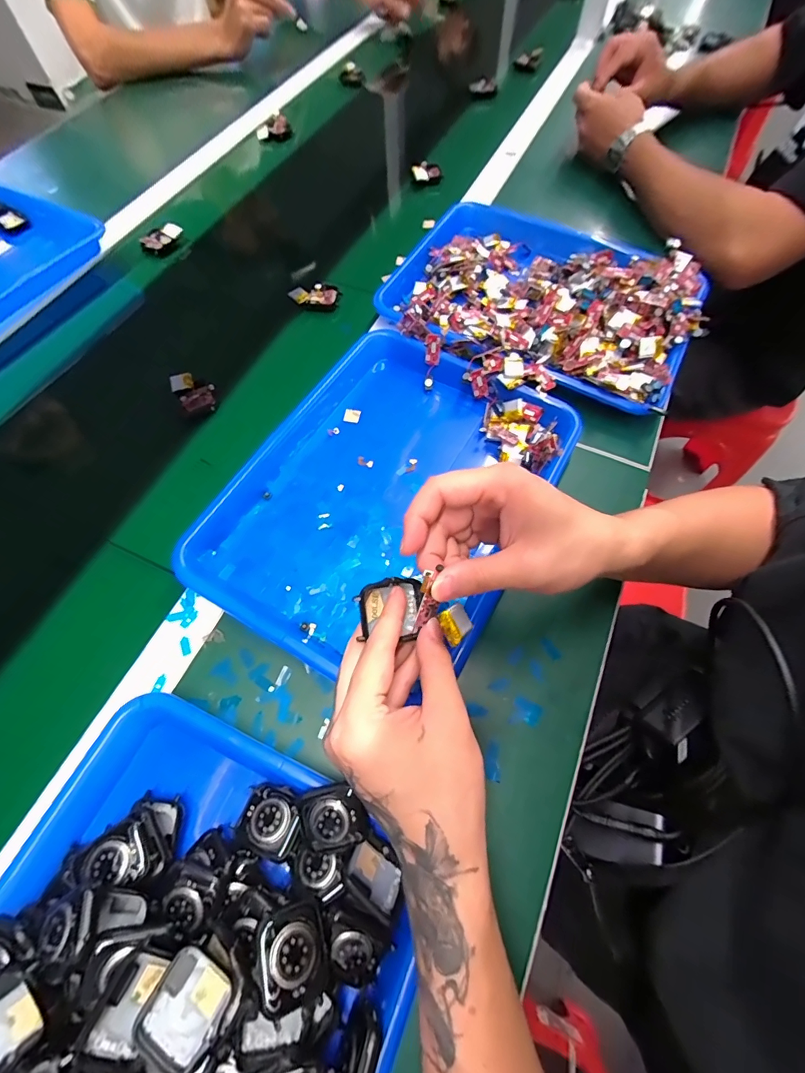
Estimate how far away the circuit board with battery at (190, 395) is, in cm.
45.9
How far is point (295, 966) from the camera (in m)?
0.227
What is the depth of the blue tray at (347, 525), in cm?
38.8
